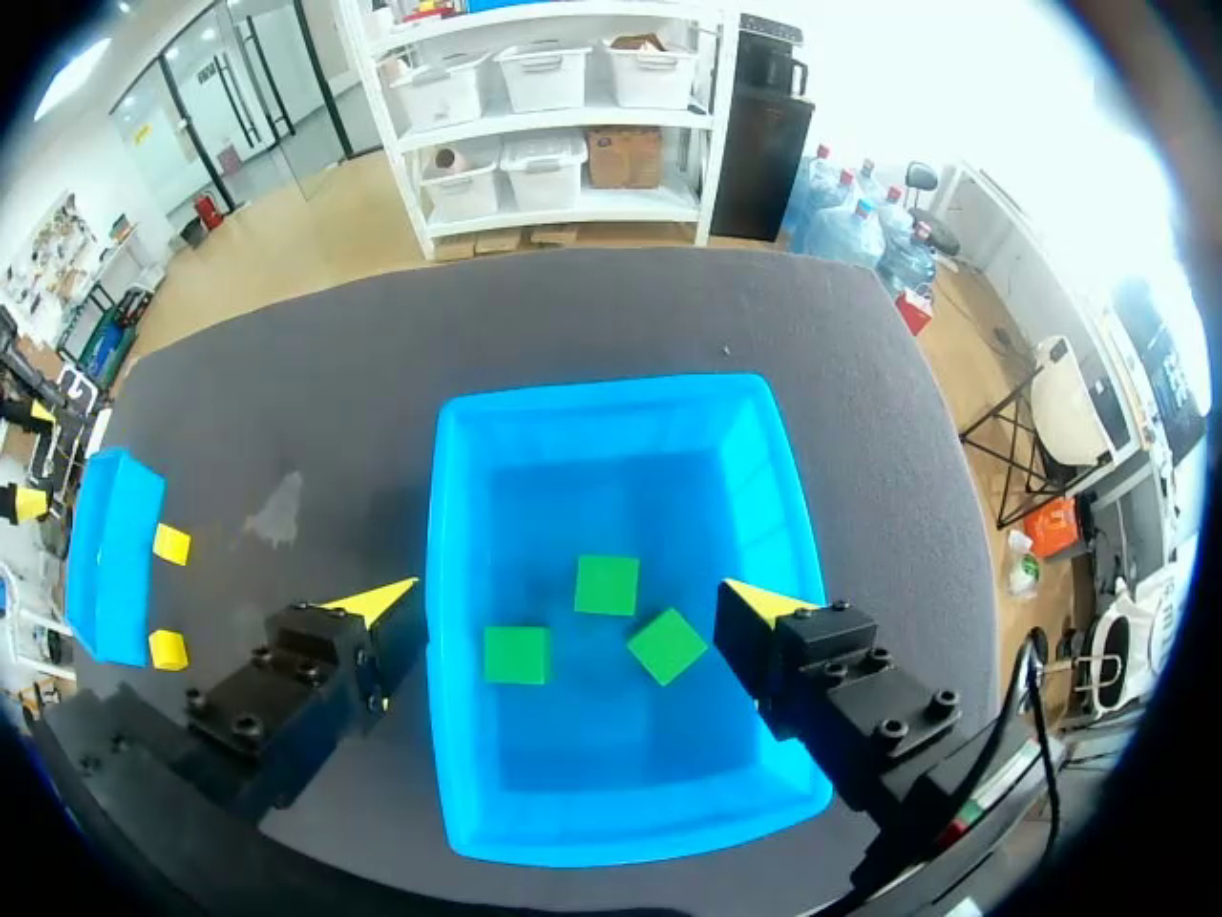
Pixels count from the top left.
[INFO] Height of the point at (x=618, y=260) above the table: 0.00 m
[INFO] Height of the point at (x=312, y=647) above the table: 0.17 m
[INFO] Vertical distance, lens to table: 0.24 m
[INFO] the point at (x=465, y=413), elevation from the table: 0.07 m
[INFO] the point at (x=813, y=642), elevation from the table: 0.16 m
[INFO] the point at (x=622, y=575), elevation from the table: 0.04 m
